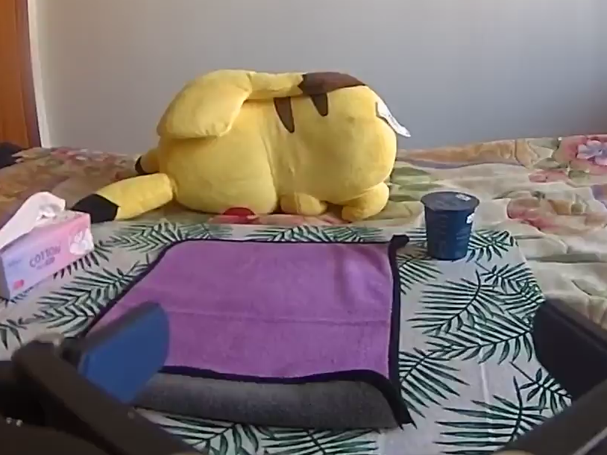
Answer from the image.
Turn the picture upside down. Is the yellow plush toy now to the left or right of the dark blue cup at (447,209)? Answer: Right.
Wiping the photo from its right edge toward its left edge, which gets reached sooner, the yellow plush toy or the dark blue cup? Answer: The dark blue cup.
